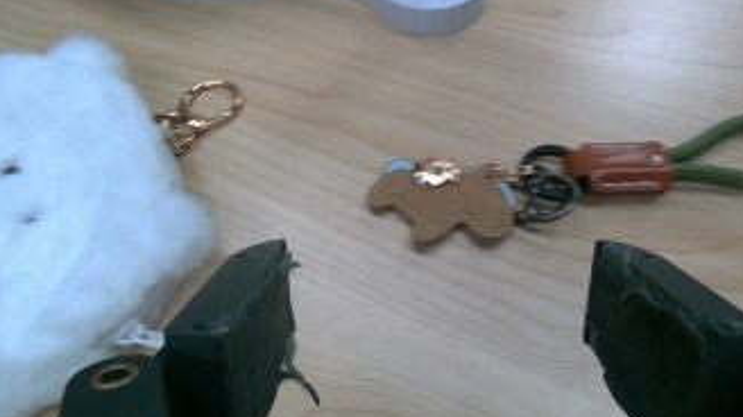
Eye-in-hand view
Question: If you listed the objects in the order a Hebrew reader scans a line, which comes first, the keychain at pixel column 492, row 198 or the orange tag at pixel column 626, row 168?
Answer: the orange tag

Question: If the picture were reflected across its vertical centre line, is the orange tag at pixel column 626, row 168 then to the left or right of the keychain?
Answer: left

